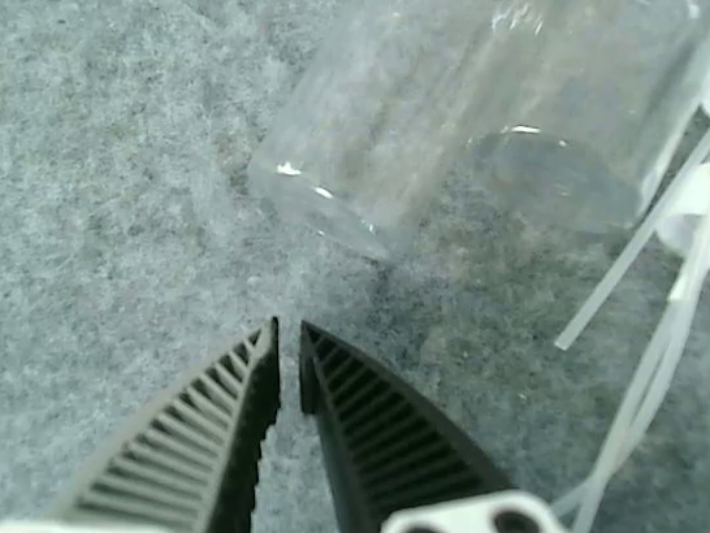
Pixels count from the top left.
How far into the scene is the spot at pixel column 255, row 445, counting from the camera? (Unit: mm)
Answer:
Its depth is about 107 mm.
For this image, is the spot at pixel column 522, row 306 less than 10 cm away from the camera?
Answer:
no
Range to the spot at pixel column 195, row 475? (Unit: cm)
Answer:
It's about 8.6 cm away.
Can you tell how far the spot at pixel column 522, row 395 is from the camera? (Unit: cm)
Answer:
Roughly 14.1 cm.
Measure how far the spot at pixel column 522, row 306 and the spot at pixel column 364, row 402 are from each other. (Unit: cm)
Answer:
~5.8 cm
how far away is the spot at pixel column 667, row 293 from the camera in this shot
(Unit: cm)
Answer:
I'd say 14.2 cm.
